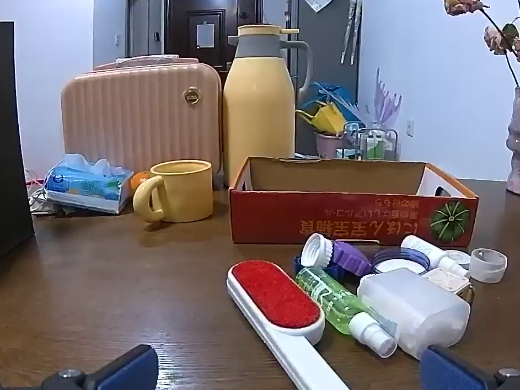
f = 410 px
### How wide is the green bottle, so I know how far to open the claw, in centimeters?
3.2 centimetres

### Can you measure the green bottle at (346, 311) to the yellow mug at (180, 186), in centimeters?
34.4 centimetres

